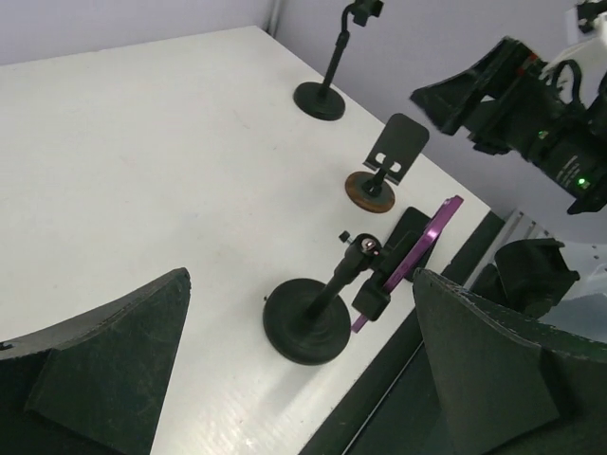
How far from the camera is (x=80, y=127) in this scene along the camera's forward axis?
54.5 cm

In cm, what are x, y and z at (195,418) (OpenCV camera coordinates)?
(-10.9, 18.4, 36.7)

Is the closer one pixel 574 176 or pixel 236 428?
pixel 574 176

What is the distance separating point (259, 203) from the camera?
0.563 metres

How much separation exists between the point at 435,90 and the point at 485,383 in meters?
0.378

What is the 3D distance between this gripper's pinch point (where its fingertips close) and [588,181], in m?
0.309

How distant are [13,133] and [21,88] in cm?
10.1

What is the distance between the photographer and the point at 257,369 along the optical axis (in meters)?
0.415

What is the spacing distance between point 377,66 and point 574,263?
574 millimetres

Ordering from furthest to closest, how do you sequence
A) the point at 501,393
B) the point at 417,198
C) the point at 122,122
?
1. the point at 417,198
2. the point at 122,122
3. the point at 501,393

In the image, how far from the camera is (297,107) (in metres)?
0.746

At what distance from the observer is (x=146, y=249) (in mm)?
460

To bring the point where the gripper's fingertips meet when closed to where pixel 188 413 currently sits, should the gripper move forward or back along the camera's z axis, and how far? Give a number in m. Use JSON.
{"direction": "forward", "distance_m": 0.218}

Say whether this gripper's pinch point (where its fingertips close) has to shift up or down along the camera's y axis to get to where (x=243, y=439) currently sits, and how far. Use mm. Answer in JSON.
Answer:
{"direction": "down", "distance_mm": 189}

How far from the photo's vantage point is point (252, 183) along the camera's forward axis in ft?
1.915

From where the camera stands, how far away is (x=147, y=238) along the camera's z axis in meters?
0.470

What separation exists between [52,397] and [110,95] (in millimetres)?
653

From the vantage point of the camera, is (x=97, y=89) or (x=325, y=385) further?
(x=97, y=89)

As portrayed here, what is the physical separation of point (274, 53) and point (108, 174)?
51.4 centimetres

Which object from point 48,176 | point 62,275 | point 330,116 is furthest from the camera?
point 330,116

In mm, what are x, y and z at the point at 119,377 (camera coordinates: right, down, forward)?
(-47, 37, 93)

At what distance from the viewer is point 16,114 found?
52.4 centimetres

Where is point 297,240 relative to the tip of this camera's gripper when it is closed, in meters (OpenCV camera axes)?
(-0.011, -0.007, 0.393)

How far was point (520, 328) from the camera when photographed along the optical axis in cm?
8.5

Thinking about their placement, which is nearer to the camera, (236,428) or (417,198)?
(236,428)

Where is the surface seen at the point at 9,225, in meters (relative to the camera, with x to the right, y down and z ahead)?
(-0.342, -0.010, 0.425)

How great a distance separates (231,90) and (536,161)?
0.550 m
